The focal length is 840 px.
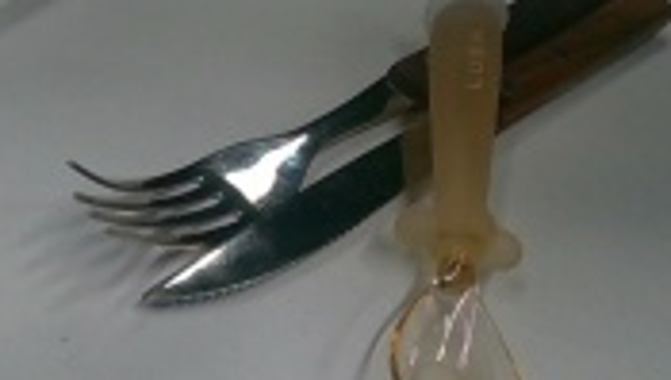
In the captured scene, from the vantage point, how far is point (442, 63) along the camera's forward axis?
0.688 feet

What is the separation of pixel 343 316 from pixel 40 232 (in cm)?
6.7

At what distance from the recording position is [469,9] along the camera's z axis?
220mm

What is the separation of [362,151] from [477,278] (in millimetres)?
49

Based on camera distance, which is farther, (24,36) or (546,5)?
(546,5)

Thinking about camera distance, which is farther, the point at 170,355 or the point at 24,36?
the point at 24,36

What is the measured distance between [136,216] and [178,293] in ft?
0.07

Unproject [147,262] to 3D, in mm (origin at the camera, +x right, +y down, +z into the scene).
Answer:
(-40, 15, 172)

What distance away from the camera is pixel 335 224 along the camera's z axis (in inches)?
7.37

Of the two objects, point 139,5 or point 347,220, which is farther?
point 139,5

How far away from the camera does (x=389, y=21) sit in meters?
0.26

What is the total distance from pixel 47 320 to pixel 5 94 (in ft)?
0.23

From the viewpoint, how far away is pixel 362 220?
0.632 ft

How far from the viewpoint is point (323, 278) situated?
18.0cm

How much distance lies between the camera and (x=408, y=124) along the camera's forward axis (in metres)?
0.22

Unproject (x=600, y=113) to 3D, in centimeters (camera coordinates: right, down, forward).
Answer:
(7.3, -2.1, 25.0)

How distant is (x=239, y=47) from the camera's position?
0.23m
